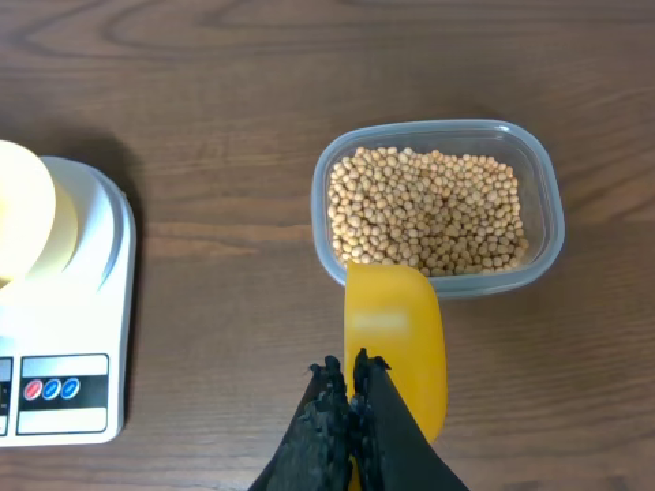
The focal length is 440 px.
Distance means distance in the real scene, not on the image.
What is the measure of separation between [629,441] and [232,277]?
312 mm

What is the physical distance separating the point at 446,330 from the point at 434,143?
13.9cm

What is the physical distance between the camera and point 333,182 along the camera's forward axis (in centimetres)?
30.4

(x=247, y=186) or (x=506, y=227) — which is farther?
(x=247, y=186)

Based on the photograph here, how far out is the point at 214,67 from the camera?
0.421 m

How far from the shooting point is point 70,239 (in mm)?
320

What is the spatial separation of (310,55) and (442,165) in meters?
0.184

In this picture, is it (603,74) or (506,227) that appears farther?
(603,74)

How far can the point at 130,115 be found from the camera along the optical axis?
411mm

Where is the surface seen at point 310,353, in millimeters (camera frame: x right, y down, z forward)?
(-13, 82, 335)

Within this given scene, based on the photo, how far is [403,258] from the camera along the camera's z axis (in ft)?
0.942

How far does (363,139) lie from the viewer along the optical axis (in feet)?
1.000

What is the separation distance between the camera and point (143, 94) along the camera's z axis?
1.368ft

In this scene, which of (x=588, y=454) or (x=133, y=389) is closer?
(x=588, y=454)

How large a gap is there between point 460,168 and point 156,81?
0.966 feet

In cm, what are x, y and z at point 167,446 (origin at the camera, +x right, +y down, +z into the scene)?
(-11.7, 14.7, 32.4)

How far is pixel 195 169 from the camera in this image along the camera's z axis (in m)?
0.389

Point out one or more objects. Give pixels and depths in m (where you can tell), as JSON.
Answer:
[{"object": "yellow scoop", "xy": [392, 328]}, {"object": "beans", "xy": [430, 212], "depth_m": 0.313}]
